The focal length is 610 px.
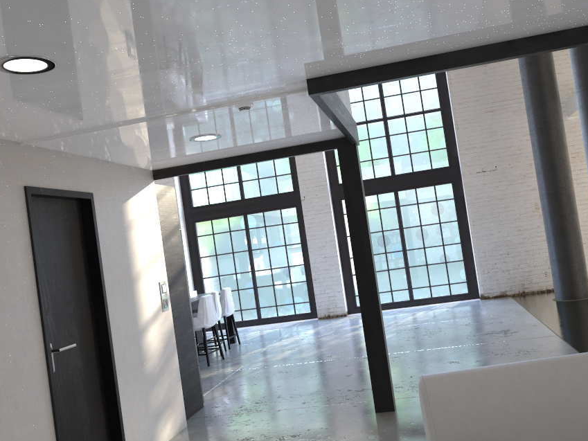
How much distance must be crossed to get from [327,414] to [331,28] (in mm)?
3580

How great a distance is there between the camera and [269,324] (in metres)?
12.0

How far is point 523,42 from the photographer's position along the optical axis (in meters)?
2.97

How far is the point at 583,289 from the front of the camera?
9327 mm

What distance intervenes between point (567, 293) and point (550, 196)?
1529mm

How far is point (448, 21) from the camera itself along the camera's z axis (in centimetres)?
259

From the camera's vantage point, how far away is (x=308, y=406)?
5.49 metres

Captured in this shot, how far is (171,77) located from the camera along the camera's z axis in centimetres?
287

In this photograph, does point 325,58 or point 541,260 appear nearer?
point 325,58

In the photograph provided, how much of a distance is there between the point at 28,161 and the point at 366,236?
2553 mm

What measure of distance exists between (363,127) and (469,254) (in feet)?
10.3

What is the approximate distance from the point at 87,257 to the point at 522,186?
8563mm

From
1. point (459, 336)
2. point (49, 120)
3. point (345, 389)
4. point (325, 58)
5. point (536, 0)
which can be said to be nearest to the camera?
point (536, 0)

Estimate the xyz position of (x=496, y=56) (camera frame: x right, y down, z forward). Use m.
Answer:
(1.00, -0.81, 3.00)

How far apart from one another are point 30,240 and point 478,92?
9.16m

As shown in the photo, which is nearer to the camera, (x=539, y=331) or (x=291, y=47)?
(x=291, y=47)

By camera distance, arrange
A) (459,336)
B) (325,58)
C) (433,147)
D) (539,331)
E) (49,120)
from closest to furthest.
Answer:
1. (325,58)
2. (49,120)
3. (539,331)
4. (459,336)
5. (433,147)

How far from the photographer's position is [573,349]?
240 inches

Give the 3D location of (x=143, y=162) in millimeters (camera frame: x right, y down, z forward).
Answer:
(-1227, -473, 5046)

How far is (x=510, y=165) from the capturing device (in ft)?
35.8

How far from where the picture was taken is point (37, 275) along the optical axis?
12.2 ft

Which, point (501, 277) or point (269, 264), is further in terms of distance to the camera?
point (269, 264)

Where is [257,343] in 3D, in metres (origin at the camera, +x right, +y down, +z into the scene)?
(-0.58, 1.94, 9.70)
